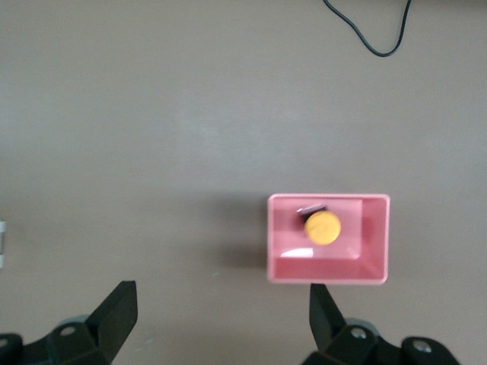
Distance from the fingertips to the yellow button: 20.7 cm.
